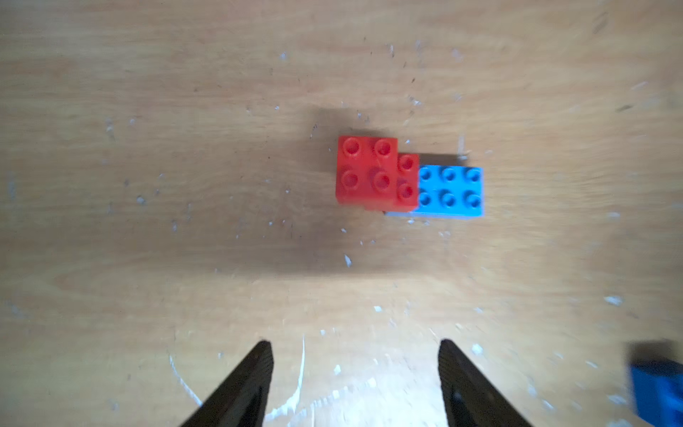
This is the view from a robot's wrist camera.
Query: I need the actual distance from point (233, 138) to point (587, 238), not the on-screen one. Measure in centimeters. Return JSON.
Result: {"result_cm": 27.5}
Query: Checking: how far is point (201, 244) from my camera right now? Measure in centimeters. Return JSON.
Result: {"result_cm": 17.8}
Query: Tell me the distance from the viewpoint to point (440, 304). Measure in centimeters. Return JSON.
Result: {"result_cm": 17.2}
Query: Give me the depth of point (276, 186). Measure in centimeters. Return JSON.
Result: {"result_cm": 18.2}
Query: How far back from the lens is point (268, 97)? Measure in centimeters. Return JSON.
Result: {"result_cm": 18.8}
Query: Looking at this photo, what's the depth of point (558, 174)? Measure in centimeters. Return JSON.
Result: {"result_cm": 18.1}
